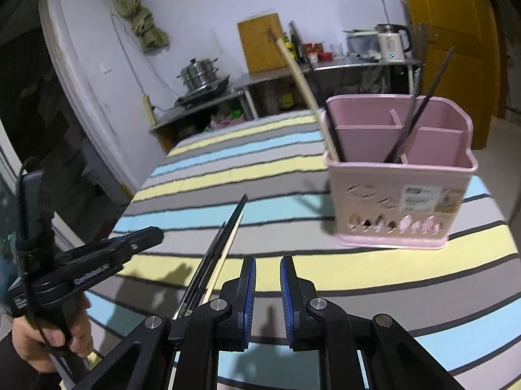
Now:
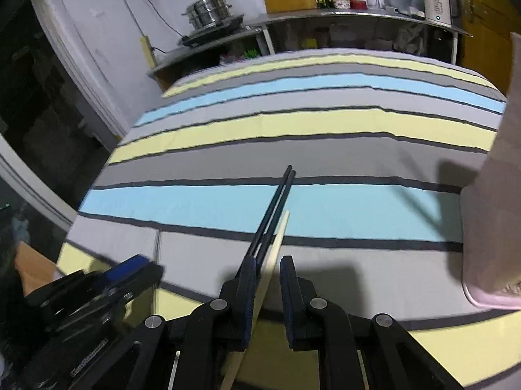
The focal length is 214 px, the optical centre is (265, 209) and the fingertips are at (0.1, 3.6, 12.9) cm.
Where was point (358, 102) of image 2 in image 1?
[289, 154]
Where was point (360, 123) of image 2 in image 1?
[285, 167]
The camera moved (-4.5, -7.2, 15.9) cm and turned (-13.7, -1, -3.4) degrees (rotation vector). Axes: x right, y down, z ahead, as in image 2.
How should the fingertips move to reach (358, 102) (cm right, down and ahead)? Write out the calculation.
Same point in image 1: (289, 154)
Lens distortion: too large to triangulate
Depth ~ 20.5 cm
Right of the camera ~ 10.6 cm
Down from the camera ~ -12.2 cm
Offset = (right, down, depth) - fingertips = (10.6, -12.2, 20.5) - (0.1, 3.6, 12.9) = (10.5, -15.8, 7.6) cm
Would closing now pinch that exact spot? no
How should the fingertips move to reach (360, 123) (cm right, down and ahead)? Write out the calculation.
Same point in image 1: (285, 167)
Lens distortion: too large to triangulate
Depth ~ 18.5 cm
Right of the camera ~ 9.4 cm
Down from the camera ~ -8.5 cm
Offset = (right, down, depth) - fingertips = (9.4, -8.5, 18.5) - (0.1, 3.6, 12.9) = (9.3, -12.1, 5.6) cm
Would closing now pinch that exact spot? no
